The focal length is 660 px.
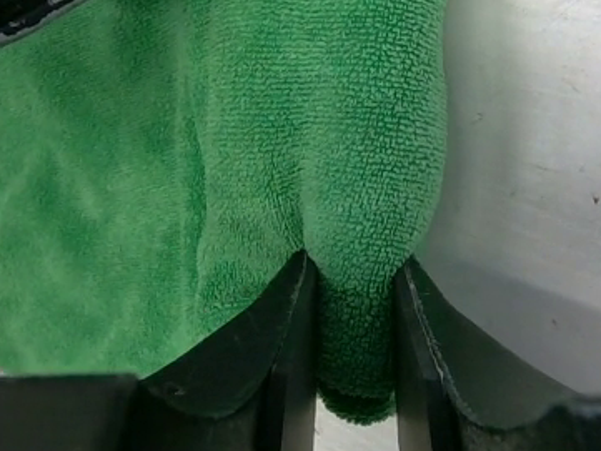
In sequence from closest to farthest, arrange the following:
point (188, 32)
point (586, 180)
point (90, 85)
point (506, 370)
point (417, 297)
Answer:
1. point (506, 370)
2. point (417, 297)
3. point (586, 180)
4. point (188, 32)
5. point (90, 85)

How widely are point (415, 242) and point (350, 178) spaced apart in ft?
0.06

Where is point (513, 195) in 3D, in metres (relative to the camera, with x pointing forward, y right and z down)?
(0.147, 0.049, -0.007)

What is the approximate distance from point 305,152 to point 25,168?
0.12m

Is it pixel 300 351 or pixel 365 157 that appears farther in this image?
pixel 365 157

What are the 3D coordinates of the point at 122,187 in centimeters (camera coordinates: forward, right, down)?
(19.6, -5.2, -1.1)

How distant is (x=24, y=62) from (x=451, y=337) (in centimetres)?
16.8

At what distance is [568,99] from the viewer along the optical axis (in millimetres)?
137

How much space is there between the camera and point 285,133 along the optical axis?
5.60 inches

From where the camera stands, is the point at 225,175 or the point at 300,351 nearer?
the point at 300,351

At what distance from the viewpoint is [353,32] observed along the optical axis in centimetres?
13.1

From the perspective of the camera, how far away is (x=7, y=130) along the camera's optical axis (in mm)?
219

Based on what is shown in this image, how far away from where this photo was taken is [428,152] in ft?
0.44

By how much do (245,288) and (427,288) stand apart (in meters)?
0.05

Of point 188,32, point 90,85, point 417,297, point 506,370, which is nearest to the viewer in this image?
point 506,370

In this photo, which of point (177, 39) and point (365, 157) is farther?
point (177, 39)

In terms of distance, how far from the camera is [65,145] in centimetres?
20.5

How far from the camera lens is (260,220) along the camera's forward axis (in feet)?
0.49

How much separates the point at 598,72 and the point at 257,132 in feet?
0.25

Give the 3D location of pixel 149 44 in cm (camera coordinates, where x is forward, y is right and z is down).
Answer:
(17.8, -4.0, -4.9)

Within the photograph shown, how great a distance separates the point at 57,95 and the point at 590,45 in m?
0.15

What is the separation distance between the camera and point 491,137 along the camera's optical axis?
0.15 metres

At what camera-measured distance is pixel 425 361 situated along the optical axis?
0.09 m
